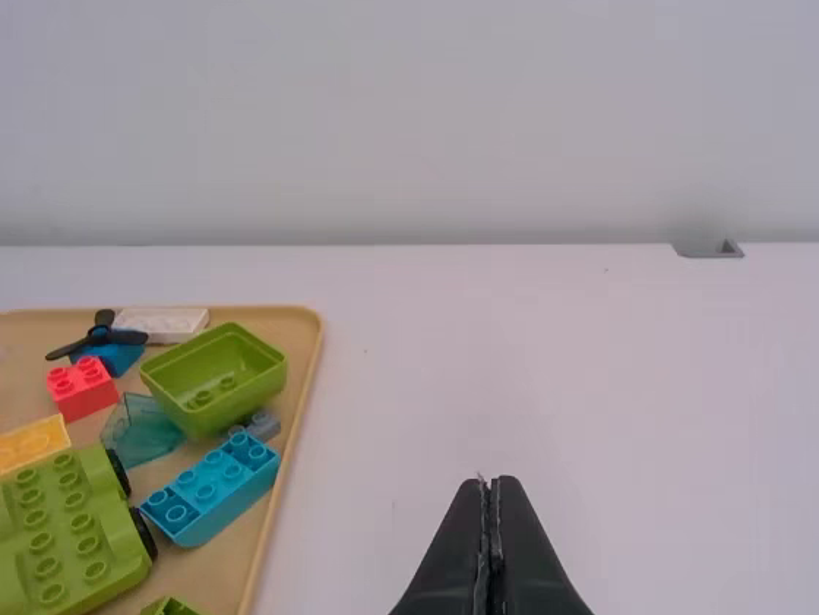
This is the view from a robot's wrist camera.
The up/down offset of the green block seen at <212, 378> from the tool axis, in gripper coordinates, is 12.8cm down.
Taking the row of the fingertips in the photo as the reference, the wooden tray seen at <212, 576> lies below it.
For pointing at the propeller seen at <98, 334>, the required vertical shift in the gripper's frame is down.
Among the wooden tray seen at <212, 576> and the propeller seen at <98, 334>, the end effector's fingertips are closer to the wooden tray.
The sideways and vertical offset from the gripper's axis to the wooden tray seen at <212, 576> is 12.9cm to the left and 16.5cm down.
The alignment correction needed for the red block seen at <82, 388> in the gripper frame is 24.9cm to the left and 13.0cm down.
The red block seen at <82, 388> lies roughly 35.8cm from the fingertips.
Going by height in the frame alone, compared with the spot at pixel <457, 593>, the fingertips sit higher.
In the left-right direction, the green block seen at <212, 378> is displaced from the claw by 16.9cm to the left.
